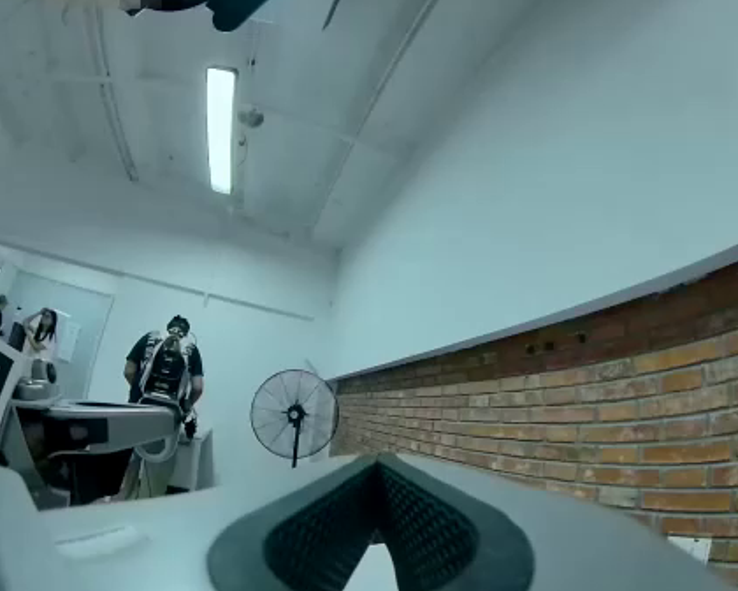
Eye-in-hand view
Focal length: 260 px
Give me the depth of pixel (410, 80). Round it. Spell it out.
one hundred sixty-seven centimetres
What's the distance to pixel (403, 282) from the camera position? Round it. Spell it out.
one hundred seventy-four centimetres
In the actual world, pixel (494, 303) is how far from pixel (403, 282)? Round it. Spell it out.
eighty-three centimetres
is the camera less than 250 centimetres away from pixel (422, 315)
Write 1 for yes and 0 for no.
1
Now find how far pixel (410, 80) is from pixel (422, 315). Round it. Spell it out.
one hundred seventy-one centimetres
I'm wondering how far pixel (359, 336) is from pixel (397, 162). Round it. Spell it out.
one hundred sixty-one centimetres
Determine the additional camera distance of pixel (494, 303) over pixel (605, 359). Round it. Spell it out.
thirty-three centimetres
